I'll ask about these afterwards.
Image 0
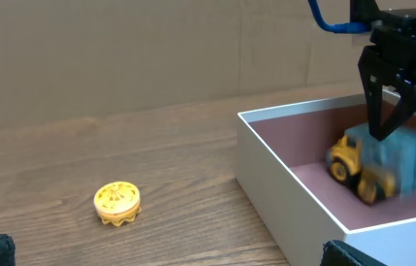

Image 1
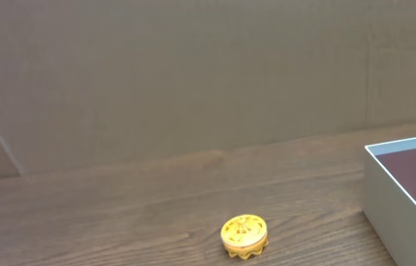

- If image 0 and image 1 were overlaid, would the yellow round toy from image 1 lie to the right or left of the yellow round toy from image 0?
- Right
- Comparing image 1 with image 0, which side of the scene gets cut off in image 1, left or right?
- Right
